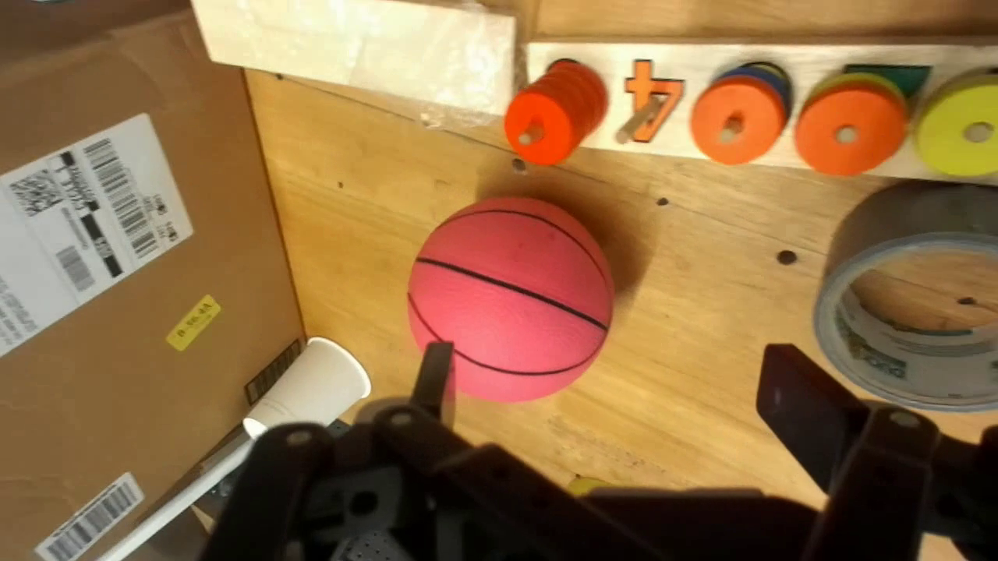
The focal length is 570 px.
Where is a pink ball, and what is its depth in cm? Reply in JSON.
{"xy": [511, 283], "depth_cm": 29.1}
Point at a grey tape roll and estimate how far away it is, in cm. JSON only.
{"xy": [926, 368], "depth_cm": 26.3}
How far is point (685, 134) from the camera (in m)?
0.273
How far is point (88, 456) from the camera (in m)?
0.441
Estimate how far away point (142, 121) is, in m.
0.376
